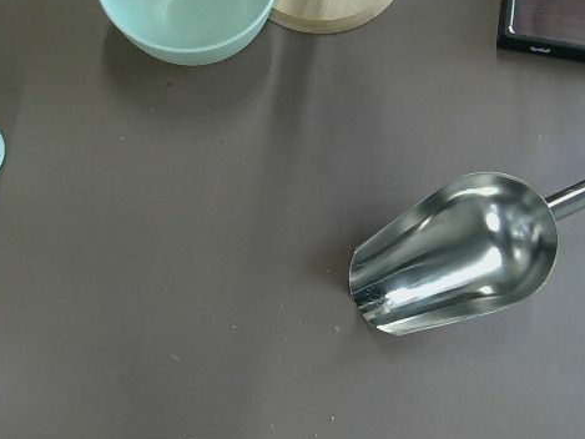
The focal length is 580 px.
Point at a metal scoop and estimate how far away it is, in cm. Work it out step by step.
Pixel: (465, 253)
Edges: (485, 174), (541, 285)
Size in pixels = √((541 − 485)² + (285 − 174)²) = 124 px
Physical size ≈ 8.8 cm
Distance = focal length × physical size / size in pixels = 580 × 8.8 / 124 = 41.2 cm
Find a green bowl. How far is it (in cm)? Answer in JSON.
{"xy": [191, 4], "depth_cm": 47.2}
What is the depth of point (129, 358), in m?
0.416
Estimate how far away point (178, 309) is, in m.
0.426
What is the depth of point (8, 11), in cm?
47.5
